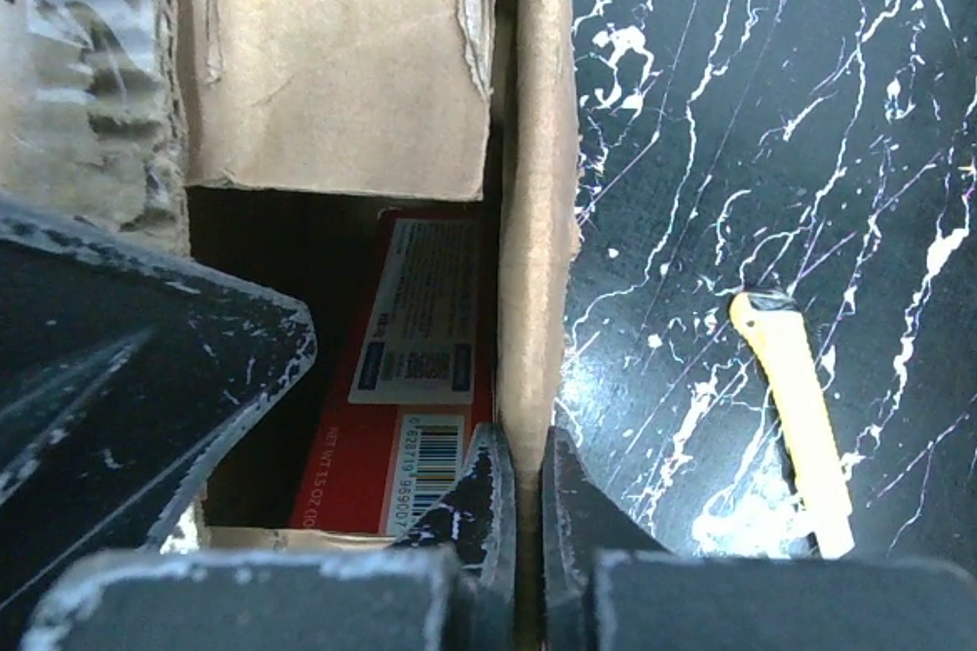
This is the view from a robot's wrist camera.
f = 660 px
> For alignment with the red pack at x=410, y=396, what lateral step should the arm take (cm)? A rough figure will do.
Something like 4 centimeters left.
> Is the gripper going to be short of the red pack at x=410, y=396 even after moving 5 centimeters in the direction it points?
No.
